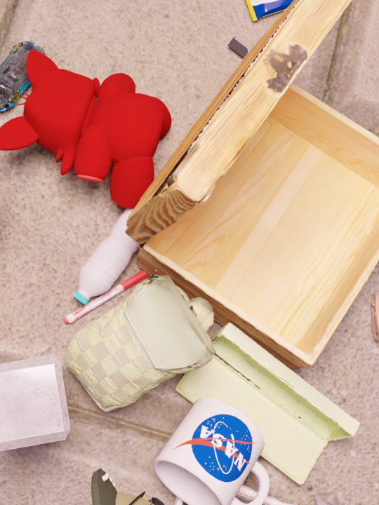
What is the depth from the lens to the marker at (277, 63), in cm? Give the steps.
Edge pixels: (233, 37), (291, 80)
Actual span parallel to the image plane ~ 9.5 cm
Span in pixels = sqrt((291 - 233)**2 + (80 - 37)**2) = 72 px
Focal length ~ 640 px
Depth = focal length * actual span / span in pixels = 640 * 9.5 / 72 = 84.4 cm
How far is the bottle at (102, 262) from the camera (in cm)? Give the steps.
Edge pixels: (131, 210), (82, 304)
Actual span parallel to the image plane ~ 13.2 cm
Span in pixels = sqrt((131 - 82)**2 + (304 - 210)**2) = 106 px
Depth = focal length * actual span / span in pixels = 640 * 13.2 / 106 = 79.7 cm
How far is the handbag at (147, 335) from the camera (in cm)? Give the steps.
Edge pixels: (86, 392), (205, 300)
Actual span parallel to the image plane ~ 17.4 cm
Span in pixels = sqrt((205 - 86)**2 + (392 - 300)**2) = 150 px
Depth = focal length * actual span / span in pixels = 640 * 17.4 / 150 = 74.2 cm
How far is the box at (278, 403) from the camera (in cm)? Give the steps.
Edge pixels: (217, 331), (353, 436)
Actual span parallel to the image plane ~ 19.8 cm
Span in pixels = sqrt((353 - 217)**2 + (436 - 331)**2) = 172 px
Depth = focal length * actual span / span in pixels = 640 * 19.8 / 172 = 73.7 cm
